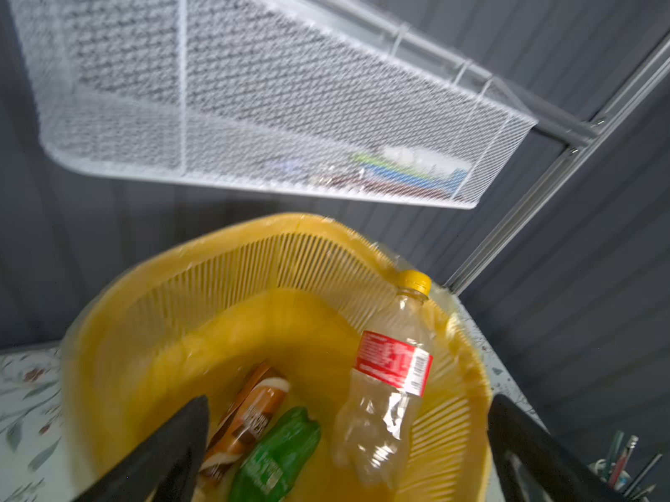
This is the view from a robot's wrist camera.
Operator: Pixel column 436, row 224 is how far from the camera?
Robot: The estimated depth of pixel column 436, row 224 from the camera is 59.2 centimetres.
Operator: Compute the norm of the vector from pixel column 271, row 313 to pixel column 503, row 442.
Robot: The direct distance between pixel column 271, row 313 and pixel column 503, row 442 works out to 31.0 centimetres.
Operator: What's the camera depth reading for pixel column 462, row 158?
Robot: The distance from the camera to pixel column 462, row 158 is 34.3 centimetres.
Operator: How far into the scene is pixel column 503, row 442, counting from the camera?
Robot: The depth of pixel column 503, row 442 is 8.3 centimetres.
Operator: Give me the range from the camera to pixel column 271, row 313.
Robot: Pixel column 271, row 313 has a depth from the camera of 36.3 centimetres.
